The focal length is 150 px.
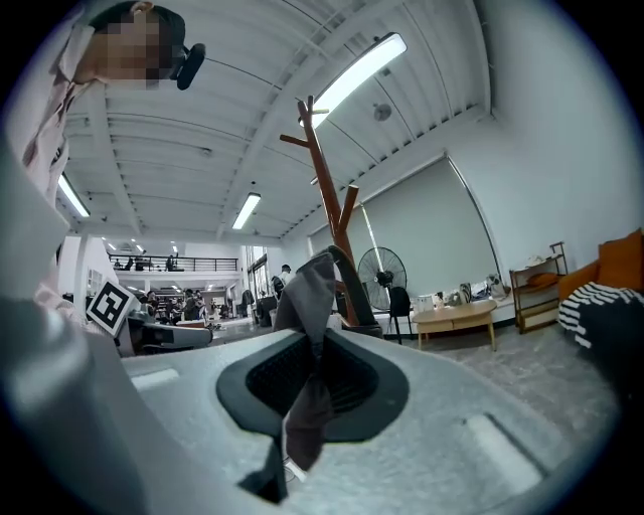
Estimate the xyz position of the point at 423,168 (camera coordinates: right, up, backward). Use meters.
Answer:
(1.690, 1.441, -2.013)

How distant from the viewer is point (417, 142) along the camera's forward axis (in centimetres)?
184.2

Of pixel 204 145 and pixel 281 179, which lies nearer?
pixel 204 145

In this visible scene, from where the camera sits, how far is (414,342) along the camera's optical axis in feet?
6.001

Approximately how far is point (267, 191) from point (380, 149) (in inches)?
81.15

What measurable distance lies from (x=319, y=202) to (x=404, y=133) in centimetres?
209.0

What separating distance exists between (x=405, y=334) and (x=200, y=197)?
13.642ft

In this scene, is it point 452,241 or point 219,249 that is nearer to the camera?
point 452,241

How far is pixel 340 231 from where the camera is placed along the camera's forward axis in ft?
0.971

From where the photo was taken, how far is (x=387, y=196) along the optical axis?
2545 mm

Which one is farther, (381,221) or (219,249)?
(219,249)

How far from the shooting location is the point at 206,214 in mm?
2743

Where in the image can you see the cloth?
(308, 301)

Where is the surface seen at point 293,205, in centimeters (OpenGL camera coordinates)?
(-57.7, 109.5, -317.4)

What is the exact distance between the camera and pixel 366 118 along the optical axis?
4.870 ft

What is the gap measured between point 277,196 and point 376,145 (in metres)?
1.960

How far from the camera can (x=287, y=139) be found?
36.7 cm

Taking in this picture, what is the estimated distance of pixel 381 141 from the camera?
1.871 m
